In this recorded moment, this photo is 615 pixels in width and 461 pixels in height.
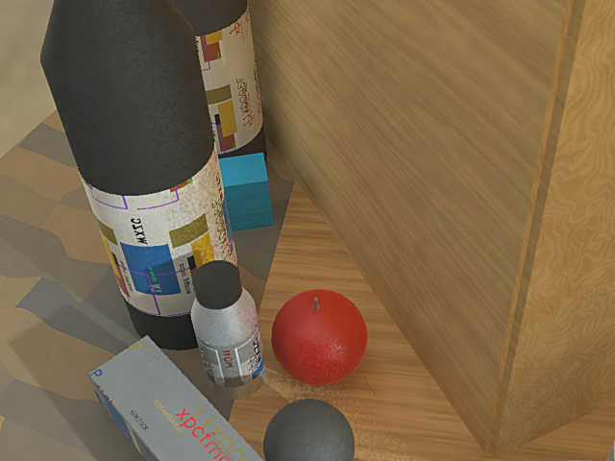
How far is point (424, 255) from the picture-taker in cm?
49.7

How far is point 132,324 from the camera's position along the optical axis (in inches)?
24.06

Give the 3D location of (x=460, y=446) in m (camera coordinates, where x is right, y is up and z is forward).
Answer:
(0.100, -0.140, 0.521)

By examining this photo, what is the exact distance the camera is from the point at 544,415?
50.2 cm

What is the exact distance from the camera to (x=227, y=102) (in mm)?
653

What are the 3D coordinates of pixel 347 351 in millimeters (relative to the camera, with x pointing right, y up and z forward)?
(26, -80, 525)

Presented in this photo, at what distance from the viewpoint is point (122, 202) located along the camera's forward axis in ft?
1.594

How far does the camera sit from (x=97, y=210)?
508 millimetres

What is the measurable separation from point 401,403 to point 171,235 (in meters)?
0.193

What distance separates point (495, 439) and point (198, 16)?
1.189 ft

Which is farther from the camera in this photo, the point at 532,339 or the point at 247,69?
the point at 247,69

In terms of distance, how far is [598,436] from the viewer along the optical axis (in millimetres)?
519

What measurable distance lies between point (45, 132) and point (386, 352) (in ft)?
1.391

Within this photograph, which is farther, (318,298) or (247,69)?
(247,69)

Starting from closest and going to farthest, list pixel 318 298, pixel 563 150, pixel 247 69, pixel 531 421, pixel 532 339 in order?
pixel 563 150 → pixel 532 339 → pixel 531 421 → pixel 318 298 → pixel 247 69

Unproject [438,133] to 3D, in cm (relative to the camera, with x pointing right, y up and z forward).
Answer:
(6.9, 5.1, 42.0)

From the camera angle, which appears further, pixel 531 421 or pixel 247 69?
pixel 247 69

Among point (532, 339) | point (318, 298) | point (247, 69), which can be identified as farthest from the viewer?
point (247, 69)

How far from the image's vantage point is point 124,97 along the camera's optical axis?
0.431 m

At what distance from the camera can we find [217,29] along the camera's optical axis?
1.990ft

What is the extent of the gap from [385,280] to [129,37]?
10.22 inches

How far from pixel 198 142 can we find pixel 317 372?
0.169 meters

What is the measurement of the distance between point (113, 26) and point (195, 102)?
0.225ft
